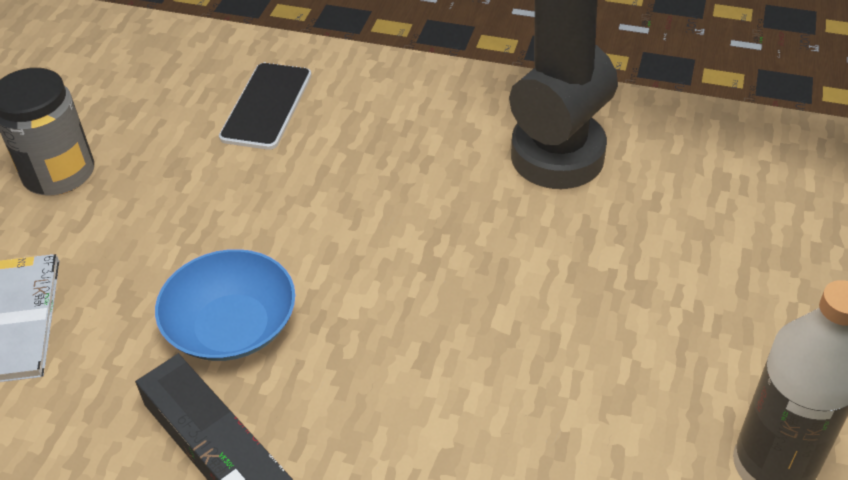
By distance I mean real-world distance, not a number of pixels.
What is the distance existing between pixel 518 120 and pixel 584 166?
85 mm

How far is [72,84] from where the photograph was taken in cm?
124.4

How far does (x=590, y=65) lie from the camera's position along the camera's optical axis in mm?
1019

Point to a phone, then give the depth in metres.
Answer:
(265,106), 1.194 metres

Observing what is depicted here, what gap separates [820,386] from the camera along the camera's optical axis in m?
0.735

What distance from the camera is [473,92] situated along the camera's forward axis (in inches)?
47.82

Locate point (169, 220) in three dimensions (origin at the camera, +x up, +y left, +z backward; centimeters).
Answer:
(2.1, 26.8, -108.4)

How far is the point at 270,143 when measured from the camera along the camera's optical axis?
45.28 inches

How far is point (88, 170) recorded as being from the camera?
1119 mm

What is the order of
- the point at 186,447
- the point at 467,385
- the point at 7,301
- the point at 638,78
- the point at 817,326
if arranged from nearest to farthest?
the point at 817,326, the point at 186,447, the point at 467,385, the point at 7,301, the point at 638,78

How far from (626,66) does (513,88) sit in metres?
1.447

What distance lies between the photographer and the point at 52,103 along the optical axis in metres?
1.038

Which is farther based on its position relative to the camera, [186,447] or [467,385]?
[467,385]

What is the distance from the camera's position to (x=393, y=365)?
0.950 metres

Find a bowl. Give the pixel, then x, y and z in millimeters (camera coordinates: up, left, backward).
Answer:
(225, 304), at (-63, 193, -999)

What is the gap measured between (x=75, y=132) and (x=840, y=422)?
786mm

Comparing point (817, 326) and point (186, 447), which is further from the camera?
point (186, 447)

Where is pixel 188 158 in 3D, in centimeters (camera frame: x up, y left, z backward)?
(9.1, 26.3, -114.9)

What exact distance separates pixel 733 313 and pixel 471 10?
174.0 cm
